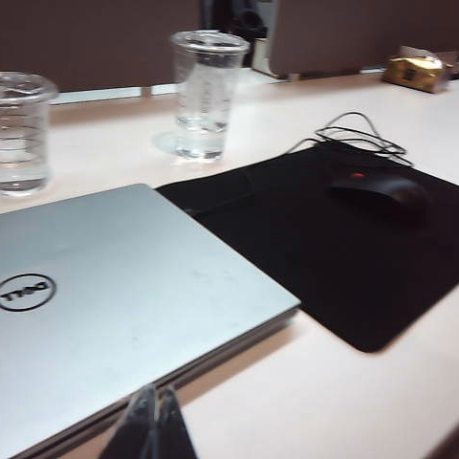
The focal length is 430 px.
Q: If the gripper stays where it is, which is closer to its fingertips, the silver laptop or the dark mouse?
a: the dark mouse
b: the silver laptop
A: b
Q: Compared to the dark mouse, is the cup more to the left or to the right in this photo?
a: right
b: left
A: b
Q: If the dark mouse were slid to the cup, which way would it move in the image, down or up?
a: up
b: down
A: a
